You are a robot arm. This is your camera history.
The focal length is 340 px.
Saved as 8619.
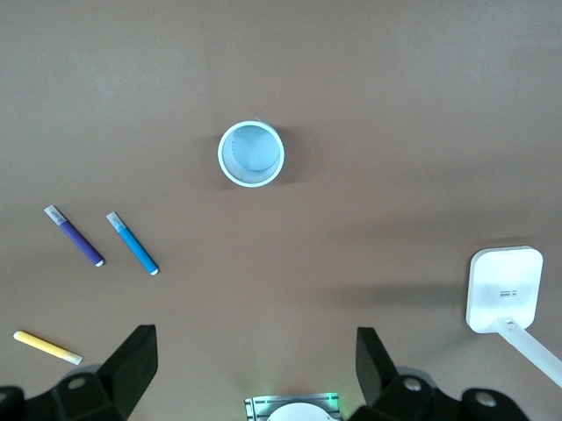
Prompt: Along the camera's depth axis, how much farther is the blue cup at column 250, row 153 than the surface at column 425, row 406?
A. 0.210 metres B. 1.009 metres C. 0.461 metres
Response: C

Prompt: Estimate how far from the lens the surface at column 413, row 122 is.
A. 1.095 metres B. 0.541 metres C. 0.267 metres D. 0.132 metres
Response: B

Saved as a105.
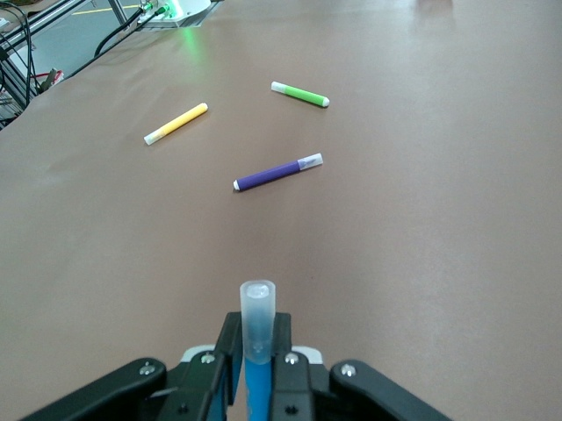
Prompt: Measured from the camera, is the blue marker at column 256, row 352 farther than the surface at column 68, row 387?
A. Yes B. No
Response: B

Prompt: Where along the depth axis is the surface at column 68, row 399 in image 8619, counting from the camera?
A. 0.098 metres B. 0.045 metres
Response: A

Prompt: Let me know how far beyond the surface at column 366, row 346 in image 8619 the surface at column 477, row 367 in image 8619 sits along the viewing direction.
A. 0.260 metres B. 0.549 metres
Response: B

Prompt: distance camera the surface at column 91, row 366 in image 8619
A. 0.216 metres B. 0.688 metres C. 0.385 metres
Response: B

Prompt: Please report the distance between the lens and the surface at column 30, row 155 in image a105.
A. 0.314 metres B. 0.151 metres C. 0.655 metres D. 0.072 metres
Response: C

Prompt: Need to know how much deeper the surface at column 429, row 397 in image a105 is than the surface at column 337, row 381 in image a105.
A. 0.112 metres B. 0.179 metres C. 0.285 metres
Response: B

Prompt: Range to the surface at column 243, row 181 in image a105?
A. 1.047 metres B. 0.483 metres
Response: B

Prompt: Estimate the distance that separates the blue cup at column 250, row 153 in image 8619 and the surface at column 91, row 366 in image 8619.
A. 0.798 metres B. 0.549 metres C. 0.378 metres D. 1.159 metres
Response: B

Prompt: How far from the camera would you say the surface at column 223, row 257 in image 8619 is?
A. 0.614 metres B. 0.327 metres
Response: A

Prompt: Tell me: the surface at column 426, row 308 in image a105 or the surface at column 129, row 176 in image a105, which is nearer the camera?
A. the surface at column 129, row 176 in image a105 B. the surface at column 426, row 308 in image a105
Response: B

